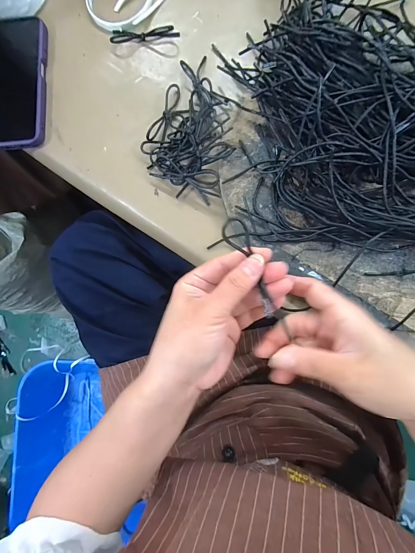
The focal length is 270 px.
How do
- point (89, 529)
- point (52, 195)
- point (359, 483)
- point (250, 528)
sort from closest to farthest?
1. point (250, 528)
2. point (89, 529)
3. point (359, 483)
4. point (52, 195)

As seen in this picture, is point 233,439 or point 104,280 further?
point 104,280

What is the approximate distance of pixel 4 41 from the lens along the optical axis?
362 mm

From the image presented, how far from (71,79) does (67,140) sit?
76mm

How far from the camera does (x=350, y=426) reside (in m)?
0.33

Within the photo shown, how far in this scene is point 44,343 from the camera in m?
1.02

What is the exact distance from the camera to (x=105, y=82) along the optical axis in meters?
0.32

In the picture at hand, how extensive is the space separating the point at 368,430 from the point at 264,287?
31.9 centimetres

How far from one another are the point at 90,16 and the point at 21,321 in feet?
3.36

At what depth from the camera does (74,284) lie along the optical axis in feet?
1.11

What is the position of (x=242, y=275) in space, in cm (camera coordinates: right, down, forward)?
(2.5, 0.0, 19.4)

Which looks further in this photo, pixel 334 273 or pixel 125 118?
pixel 125 118

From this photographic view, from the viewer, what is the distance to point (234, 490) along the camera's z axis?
213 millimetres

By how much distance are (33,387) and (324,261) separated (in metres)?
0.95

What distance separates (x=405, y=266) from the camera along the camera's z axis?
265mm

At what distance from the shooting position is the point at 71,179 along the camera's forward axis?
0.34 metres

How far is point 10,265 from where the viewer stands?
0.64 metres

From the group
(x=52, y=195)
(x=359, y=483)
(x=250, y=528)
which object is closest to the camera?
(x=250, y=528)

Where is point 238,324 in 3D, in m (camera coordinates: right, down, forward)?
(0.027, 0.042, 0.233)

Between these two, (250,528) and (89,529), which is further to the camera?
(89,529)

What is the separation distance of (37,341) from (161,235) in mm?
965

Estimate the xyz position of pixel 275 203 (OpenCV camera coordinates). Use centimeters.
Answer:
(7.1, -7.7, 27.9)

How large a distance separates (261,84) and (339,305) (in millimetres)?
231
